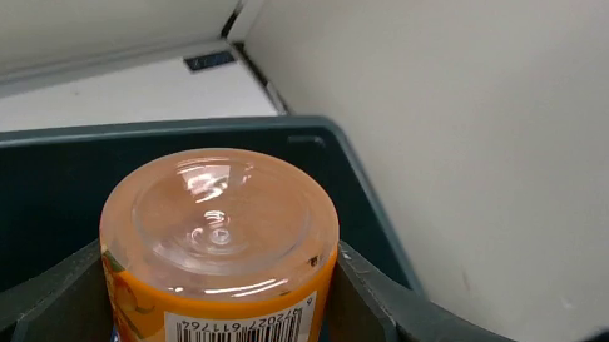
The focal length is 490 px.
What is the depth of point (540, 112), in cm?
64.0
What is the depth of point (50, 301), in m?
0.10
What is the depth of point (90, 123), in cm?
72.1
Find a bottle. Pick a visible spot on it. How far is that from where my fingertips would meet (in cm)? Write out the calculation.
Where the fingertips would meet: pixel (220, 250), depth ≈ 14.9 cm
Bottle: pixel (218, 237), depth ≈ 12.3 cm
Forward = object depth - fingertip depth = 12.3 - 14.9 = -2.6 cm
Right of the fingertips ≈ 0.0 cm
Down from the fingertips ≈ -0.6 cm
Straight-line distance = √(forward² + right² + down²) = √((-2.6)² + 0.0² + (-0.6)²) = 2.7 cm
